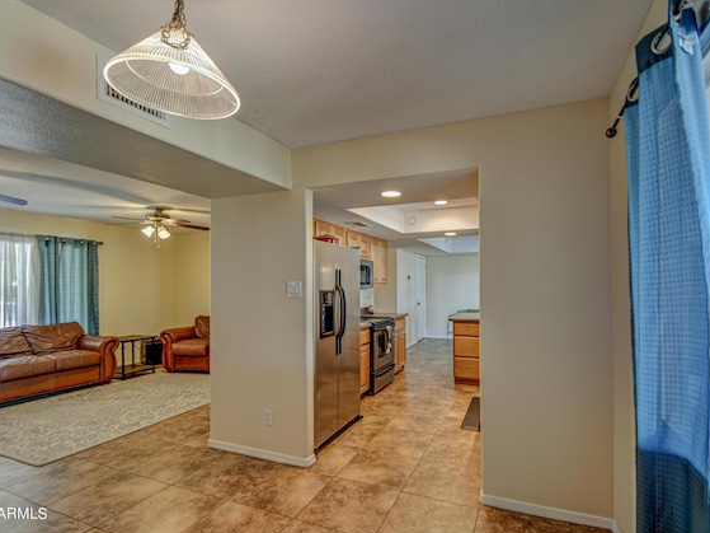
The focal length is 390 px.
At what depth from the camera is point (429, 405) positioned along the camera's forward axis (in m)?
4.49

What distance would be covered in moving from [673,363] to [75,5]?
2.40 m

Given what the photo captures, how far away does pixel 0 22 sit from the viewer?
4.71 ft

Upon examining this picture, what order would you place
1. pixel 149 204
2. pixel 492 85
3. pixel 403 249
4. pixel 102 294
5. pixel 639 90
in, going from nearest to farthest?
pixel 639 90 < pixel 492 85 < pixel 149 204 < pixel 102 294 < pixel 403 249

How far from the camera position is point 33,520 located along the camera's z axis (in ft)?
7.79

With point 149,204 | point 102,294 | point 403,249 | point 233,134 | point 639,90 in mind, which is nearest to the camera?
point 639,90

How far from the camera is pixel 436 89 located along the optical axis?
84.9 inches

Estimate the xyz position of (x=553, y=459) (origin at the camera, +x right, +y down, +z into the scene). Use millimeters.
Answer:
(1174, 1143, 2294)

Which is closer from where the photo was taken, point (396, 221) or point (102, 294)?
point (396, 221)

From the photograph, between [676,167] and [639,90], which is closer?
[676,167]

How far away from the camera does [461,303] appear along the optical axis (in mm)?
9638

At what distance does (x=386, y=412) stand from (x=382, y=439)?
0.74 meters

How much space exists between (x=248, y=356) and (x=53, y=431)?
7.39 ft

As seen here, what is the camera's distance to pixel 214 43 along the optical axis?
5.69 feet

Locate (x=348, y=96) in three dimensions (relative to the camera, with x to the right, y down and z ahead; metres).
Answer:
(-0.03, -0.97, 2.23)

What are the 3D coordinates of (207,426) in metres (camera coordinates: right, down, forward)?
(-1.46, 1.59, 3.93)

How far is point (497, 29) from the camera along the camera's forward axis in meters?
1.63

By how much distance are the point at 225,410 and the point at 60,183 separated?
111 inches

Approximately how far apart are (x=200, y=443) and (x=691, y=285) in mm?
3668

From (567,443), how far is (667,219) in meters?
1.63

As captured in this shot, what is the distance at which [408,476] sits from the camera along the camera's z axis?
9.25ft

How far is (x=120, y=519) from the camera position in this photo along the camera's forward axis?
2.36 m

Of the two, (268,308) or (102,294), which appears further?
(102,294)
